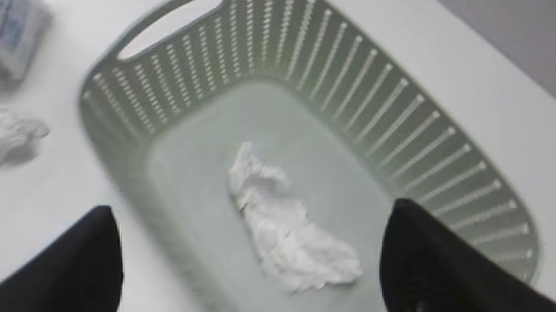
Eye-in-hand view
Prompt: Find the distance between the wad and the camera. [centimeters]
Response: Looks like 29.4 centimetres.

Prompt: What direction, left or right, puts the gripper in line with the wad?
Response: Confirmed: right.

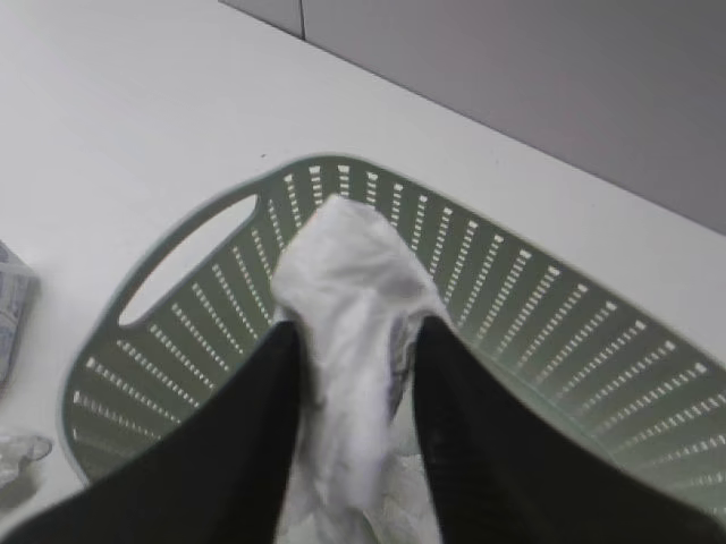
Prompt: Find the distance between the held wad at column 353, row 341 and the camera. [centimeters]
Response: Looks like 11.8 centimetres.

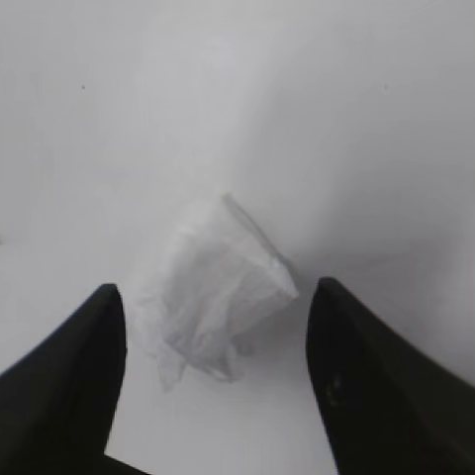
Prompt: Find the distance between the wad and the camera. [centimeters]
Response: Looks like 18.3 centimetres.

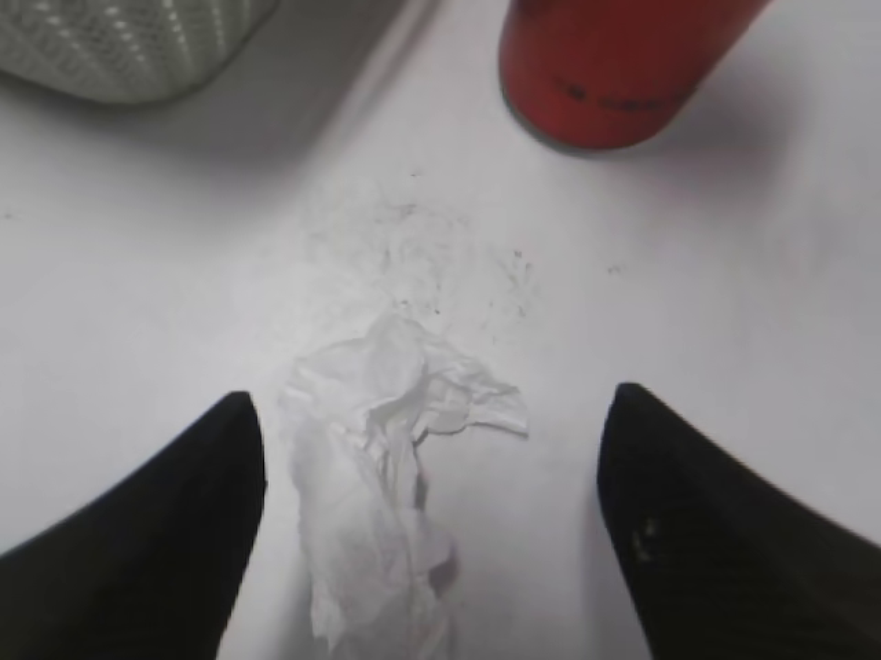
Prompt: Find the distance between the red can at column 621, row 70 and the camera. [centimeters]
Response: Looks like 14.6 centimetres.

